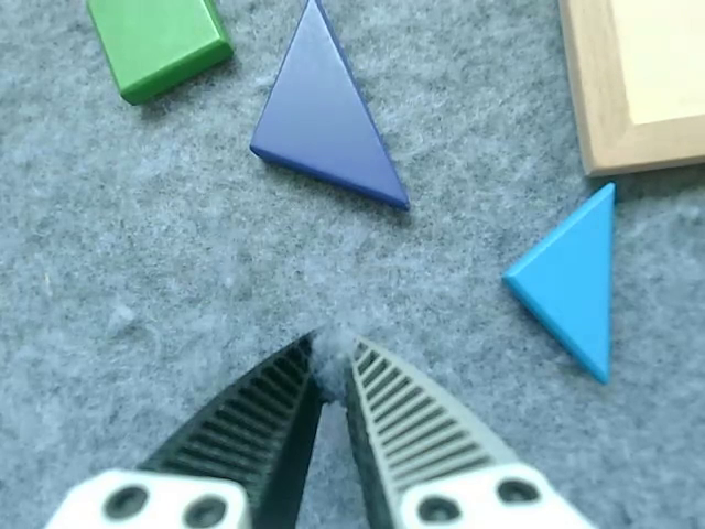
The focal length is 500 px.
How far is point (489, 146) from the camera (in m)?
0.13
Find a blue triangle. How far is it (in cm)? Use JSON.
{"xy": [574, 281], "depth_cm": 11.7}
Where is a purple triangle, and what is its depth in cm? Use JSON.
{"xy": [325, 115], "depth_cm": 13.1}
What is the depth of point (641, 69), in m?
0.12
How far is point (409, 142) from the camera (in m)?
0.14
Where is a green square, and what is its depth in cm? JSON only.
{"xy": [160, 39], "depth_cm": 14.2}
